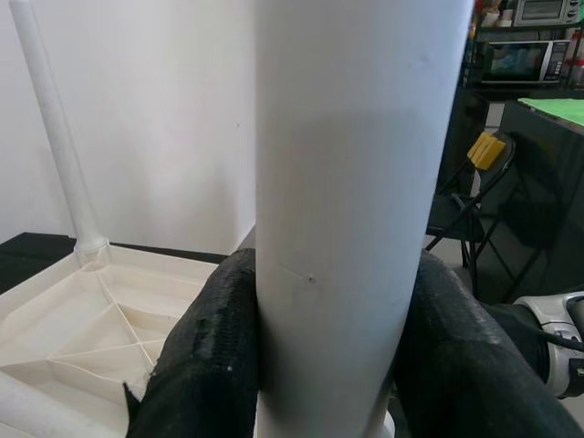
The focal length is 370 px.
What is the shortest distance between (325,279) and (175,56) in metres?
0.86

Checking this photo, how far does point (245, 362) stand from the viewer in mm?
62

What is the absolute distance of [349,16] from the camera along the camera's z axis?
52 mm

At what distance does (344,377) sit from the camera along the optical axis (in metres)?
0.07

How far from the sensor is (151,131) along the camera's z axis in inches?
32.15

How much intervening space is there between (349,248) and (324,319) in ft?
0.05

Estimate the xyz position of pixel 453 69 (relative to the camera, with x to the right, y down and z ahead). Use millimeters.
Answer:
(24, -21, 54)

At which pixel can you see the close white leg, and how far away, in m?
(351, 209), 0.057 m

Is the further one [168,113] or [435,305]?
[168,113]

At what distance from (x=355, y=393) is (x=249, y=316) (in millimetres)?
25

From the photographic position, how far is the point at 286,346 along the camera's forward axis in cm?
6.9

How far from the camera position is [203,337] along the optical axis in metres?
0.06

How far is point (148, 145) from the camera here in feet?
2.69

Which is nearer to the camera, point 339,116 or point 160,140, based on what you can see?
point 339,116

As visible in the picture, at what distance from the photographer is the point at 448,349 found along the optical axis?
0.06 meters

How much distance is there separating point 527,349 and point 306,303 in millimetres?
290

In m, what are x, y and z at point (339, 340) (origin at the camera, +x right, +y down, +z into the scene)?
(0.008, 0.022, 0.065)
